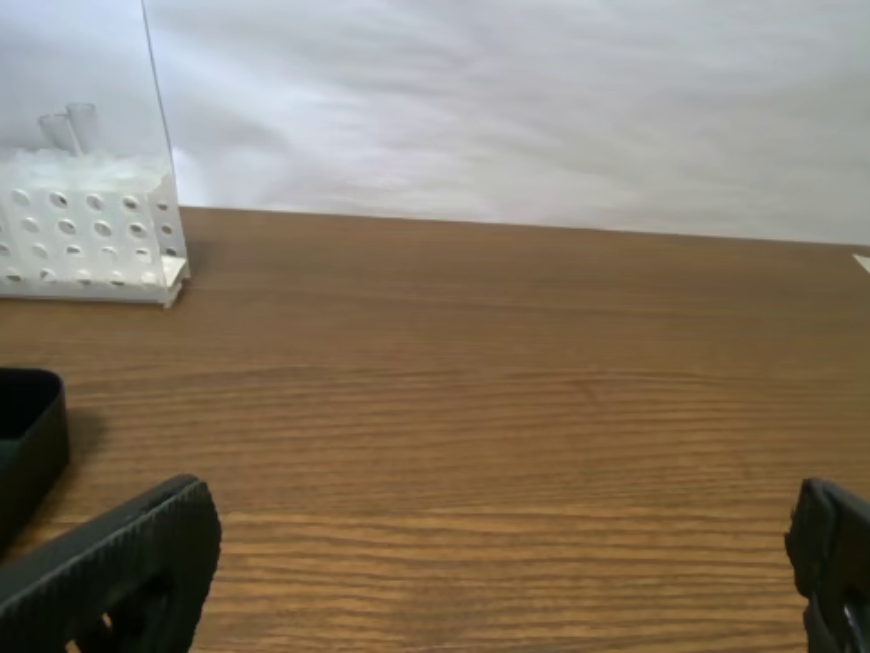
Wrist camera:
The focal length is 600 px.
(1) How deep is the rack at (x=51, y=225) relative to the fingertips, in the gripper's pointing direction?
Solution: 29.9 cm
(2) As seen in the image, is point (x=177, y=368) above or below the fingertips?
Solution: above
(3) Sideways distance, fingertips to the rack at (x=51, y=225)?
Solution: left by 30.4 cm
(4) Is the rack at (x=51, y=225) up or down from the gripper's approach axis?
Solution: down
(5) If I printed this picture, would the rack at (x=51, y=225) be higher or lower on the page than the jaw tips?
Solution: higher
